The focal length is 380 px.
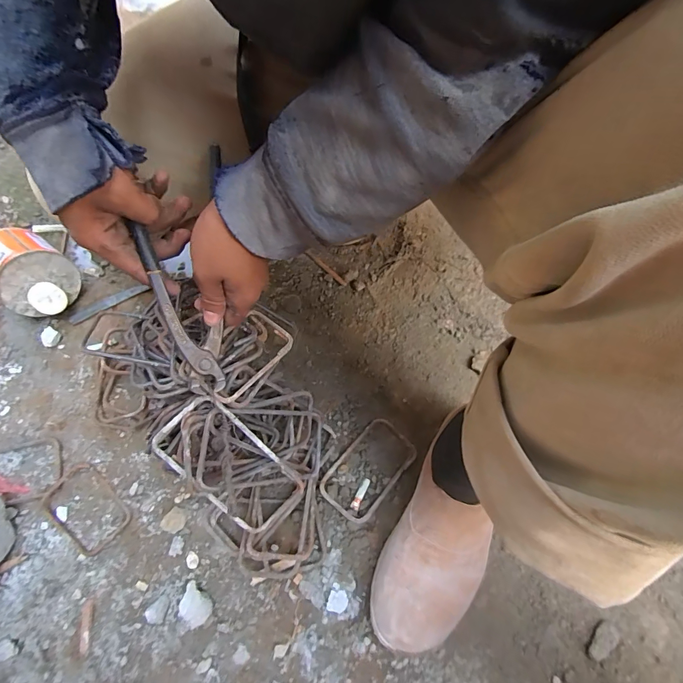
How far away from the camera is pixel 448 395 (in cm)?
52.3

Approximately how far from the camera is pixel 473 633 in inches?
15.88

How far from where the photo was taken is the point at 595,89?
0.452ft

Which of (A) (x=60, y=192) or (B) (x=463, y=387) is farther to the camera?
(B) (x=463, y=387)

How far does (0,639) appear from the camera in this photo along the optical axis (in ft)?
1.284

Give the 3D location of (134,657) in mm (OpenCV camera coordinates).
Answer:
(-212, 324, 393)

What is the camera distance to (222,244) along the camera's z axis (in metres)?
0.289

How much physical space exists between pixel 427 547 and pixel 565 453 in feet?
0.803

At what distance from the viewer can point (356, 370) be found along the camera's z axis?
0.543 m

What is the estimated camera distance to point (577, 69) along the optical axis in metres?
0.150

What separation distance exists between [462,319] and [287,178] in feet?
1.304

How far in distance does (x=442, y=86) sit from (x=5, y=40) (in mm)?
269

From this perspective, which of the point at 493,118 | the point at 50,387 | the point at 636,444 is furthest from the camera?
the point at 50,387

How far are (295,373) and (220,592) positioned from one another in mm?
269

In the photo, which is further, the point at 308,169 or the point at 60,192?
the point at 60,192

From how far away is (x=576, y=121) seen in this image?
144mm

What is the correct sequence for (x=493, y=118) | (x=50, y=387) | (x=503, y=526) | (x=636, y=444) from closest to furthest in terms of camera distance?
(x=636, y=444) → (x=493, y=118) → (x=503, y=526) → (x=50, y=387)

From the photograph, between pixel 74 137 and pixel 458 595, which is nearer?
pixel 74 137

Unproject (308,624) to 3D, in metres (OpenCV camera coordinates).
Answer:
(-0.036, 0.302, 0.409)

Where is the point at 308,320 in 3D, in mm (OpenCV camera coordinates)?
(-50, -32, 580)

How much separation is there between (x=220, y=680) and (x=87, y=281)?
1.847 ft

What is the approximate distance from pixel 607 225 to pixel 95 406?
1.854 ft

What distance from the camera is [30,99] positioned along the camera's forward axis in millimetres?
242
